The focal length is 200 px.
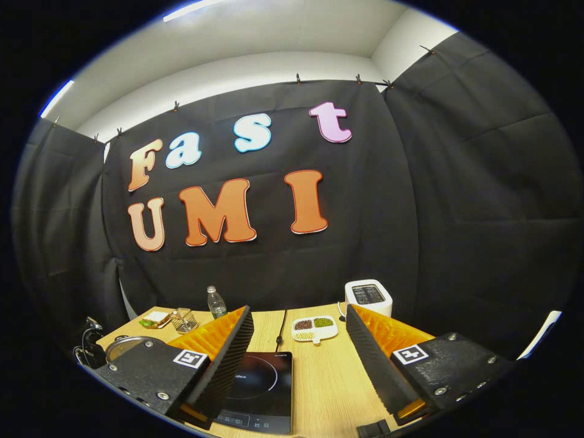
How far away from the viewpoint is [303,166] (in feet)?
2.804

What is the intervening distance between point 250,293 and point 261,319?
16.8cm

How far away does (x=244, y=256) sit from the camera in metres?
0.840

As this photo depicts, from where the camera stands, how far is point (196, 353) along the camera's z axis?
63mm

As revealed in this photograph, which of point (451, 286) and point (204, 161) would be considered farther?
point (204, 161)

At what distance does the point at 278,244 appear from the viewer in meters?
0.838

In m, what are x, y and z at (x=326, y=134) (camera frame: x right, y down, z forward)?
(0.169, -0.470, 0.862)

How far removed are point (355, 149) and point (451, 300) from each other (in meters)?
0.950

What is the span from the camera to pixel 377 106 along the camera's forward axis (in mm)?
863

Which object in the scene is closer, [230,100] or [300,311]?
[300,311]

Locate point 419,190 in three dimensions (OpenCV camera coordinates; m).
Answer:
(0.631, -0.164, 0.808)

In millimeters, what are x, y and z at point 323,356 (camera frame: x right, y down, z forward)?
(85, 432, 408)

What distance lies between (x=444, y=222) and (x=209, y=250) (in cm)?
110.0

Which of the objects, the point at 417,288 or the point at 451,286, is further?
the point at 417,288

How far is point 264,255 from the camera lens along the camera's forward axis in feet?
2.746

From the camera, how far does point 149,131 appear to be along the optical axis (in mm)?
885

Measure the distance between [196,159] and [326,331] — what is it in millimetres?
1016

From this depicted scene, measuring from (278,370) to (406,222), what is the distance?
85.2 centimetres

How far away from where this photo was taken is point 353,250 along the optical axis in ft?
2.696

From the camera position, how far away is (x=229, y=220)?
85.0 centimetres

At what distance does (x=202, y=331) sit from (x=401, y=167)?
3.354ft
